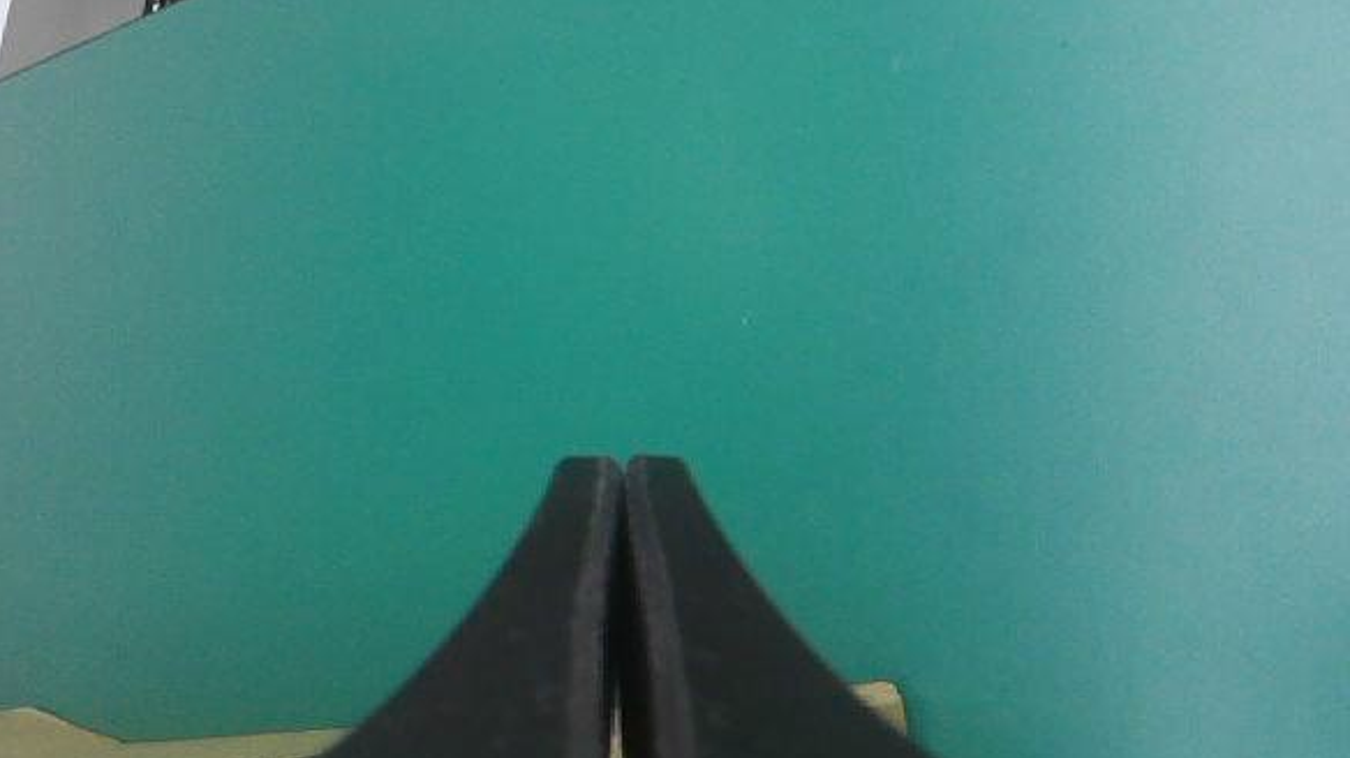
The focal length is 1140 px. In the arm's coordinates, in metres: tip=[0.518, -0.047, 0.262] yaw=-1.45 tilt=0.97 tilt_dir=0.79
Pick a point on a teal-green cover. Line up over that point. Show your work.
Teal-green cover: pixel (844, 128)
Going straight down, the gripper lands at: (1180, 609)
Gap right in the picture ≈ -0.075 m
Gap up in the picture ≈ 0.138 m
Picture right, in the arm's axes = (cos(yaw), sin(yaw)) = (cos(-1.45), sin(-1.45)) = (0.121, -0.993)
Picture up, in the arm's axes = (-sin(yaw), cos(yaw)) = (0.993, 0.121)
Move = gap right × picture right + gap up × picture up = -0.075 × (0.121, -0.993) + 0.138 × (0.993, 0.121) = (0.128, 0.091) m
New position = tip + move = (0.518, -0.047) + (0.128, 0.091) = (0.646, 0.044) m
Length of the move = √(0.128² + 0.091²) = 0.157 m
Lined up before the move (within 0.02 m)? 0.157 ≥ 0.02, so no
